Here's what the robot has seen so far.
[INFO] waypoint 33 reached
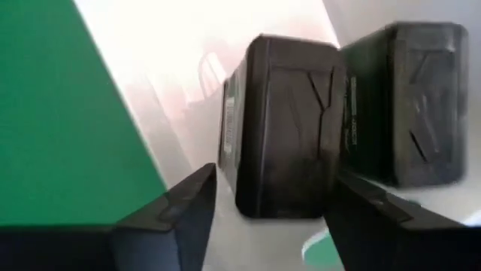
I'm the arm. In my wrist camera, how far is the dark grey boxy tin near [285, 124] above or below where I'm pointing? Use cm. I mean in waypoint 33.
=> 3.4 cm up.
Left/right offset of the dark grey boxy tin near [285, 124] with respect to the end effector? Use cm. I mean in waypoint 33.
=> 0.3 cm right.
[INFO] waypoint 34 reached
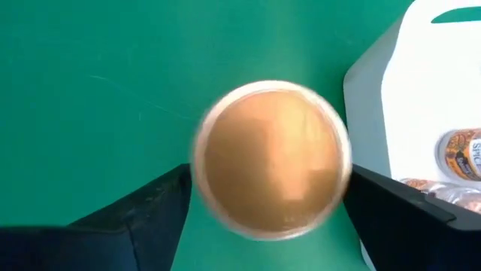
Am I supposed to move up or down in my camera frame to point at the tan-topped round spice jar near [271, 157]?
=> Up.
